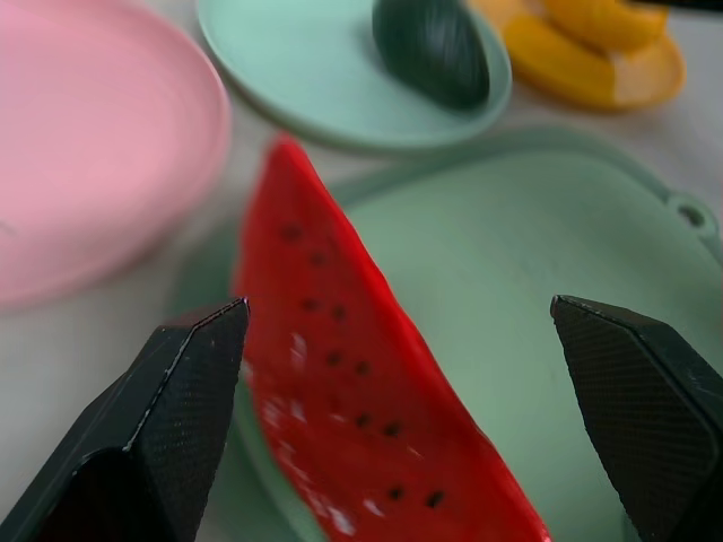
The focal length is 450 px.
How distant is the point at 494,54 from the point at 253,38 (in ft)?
0.51

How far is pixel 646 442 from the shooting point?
0.223ft

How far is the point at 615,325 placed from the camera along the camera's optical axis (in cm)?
7.5

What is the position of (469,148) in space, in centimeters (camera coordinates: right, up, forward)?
(6.5, 7.6, 26.9)

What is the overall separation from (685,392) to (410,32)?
26.5cm

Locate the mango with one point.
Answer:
[588, 22]

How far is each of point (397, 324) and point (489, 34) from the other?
0.27 metres

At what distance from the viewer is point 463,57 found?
269 mm

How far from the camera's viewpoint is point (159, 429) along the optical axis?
0.06m

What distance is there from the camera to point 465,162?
10.26 inches

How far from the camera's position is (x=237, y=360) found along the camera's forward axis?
0.09 meters

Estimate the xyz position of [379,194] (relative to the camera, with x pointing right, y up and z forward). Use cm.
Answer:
(0.9, 4.1, 23.0)

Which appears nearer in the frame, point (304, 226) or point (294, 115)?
point (304, 226)

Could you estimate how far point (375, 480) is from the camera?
11.6cm

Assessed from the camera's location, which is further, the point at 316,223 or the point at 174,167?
the point at 174,167

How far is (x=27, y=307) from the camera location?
16.1cm

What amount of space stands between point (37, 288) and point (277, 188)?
0.358ft

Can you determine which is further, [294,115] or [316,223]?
[294,115]
